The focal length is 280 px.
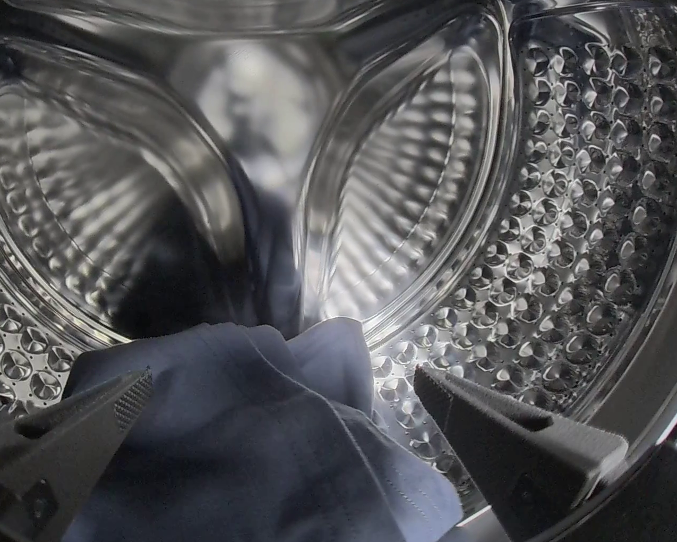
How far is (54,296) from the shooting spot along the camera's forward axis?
0.148 meters

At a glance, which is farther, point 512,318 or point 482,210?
point 482,210

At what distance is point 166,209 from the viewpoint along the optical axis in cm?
16.2

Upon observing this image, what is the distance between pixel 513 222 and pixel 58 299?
1.303ft

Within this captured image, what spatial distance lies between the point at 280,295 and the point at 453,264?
174 millimetres

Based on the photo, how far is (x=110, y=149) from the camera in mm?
130

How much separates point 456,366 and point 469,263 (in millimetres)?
96

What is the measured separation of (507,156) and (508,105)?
47 millimetres

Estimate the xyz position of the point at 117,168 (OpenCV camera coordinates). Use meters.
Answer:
(-0.147, -0.066, 0.137)

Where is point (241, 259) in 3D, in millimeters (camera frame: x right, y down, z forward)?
(-70, -8, 193)

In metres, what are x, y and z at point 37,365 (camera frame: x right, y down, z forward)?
(-0.201, 0.077, 0.116)

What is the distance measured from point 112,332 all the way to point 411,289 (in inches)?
11.39

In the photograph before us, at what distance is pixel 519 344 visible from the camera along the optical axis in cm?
19.9

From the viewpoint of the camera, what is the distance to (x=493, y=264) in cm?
24.5

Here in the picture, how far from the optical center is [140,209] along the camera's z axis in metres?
0.155

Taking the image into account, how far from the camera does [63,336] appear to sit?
15.0 cm

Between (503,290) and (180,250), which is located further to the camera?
(503,290)

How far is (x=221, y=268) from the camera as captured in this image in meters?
0.190

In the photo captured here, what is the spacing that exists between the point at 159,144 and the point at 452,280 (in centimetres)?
27.8

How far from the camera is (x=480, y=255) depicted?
0.257 metres
